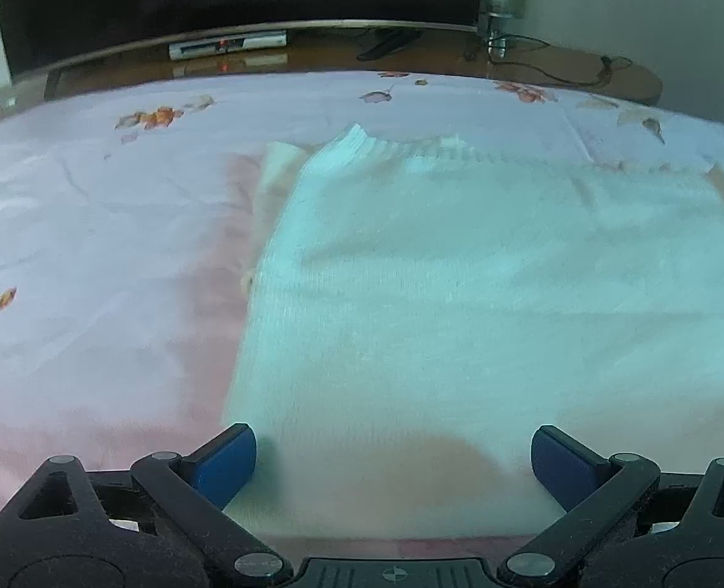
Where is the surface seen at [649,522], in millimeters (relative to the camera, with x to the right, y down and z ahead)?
(62, 50, 78)

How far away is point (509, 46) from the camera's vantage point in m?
0.950

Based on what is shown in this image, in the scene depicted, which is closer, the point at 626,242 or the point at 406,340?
the point at 406,340

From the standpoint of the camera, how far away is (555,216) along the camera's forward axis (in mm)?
270

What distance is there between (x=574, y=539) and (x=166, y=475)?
0.079m

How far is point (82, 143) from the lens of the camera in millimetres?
381

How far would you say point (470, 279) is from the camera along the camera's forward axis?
8.96 inches

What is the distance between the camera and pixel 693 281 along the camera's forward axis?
22.7 cm

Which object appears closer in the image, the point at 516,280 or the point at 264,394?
the point at 264,394

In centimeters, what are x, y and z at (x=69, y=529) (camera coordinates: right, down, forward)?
(-5.0, 3.8, 5.9)

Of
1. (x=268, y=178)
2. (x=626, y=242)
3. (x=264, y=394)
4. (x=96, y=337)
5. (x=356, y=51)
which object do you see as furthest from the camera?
(x=356, y=51)

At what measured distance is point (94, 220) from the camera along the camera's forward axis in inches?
11.06

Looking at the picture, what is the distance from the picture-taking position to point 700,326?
0.660ft

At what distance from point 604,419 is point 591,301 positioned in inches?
2.81

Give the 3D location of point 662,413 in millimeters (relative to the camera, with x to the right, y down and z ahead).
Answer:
(129, 50, 166)

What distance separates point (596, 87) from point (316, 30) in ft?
1.982

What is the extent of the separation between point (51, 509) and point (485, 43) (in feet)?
3.656

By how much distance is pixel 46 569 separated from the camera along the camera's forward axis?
4.9cm

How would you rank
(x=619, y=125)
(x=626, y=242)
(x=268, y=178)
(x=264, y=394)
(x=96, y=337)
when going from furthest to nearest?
(x=619, y=125) > (x=268, y=178) > (x=626, y=242) > (x=96, y=337) > (x=264, y=394)

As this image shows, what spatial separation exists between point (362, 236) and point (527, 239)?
93 mm

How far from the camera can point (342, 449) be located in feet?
0.528

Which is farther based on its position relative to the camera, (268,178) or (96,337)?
(268,178)

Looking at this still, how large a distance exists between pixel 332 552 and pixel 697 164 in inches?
18.73
